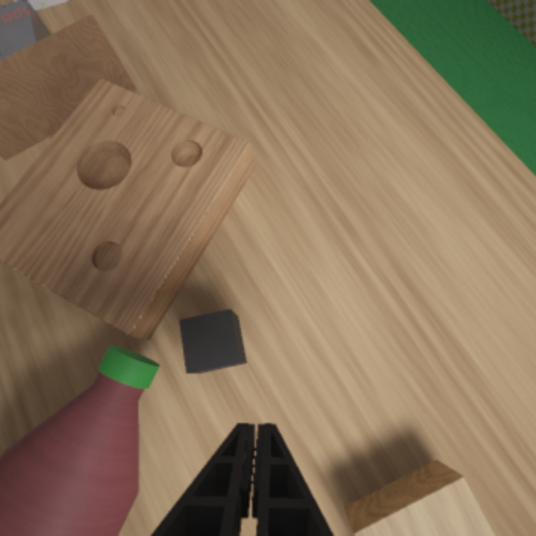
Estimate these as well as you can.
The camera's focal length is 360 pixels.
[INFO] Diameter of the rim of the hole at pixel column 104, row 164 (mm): 38mm
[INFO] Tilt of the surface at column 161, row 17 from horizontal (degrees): 0°
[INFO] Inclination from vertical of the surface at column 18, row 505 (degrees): 88°
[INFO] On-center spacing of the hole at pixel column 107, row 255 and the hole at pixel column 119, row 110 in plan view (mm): 109mm
